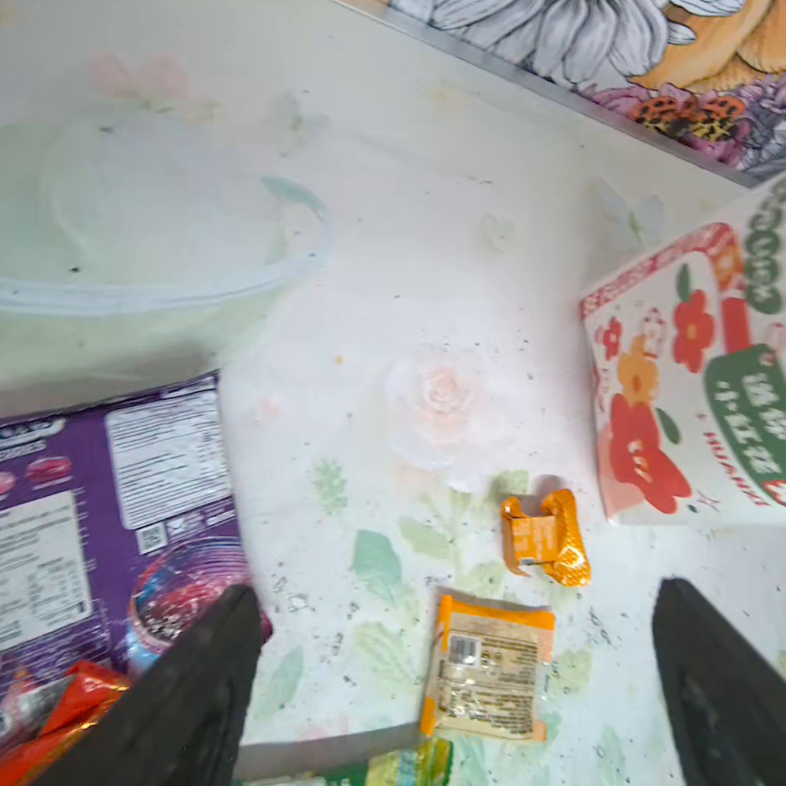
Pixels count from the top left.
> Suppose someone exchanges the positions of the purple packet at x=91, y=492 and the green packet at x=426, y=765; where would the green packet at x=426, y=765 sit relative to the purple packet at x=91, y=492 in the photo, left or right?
Left
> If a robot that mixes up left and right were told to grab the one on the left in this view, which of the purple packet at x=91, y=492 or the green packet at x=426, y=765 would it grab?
The green packet
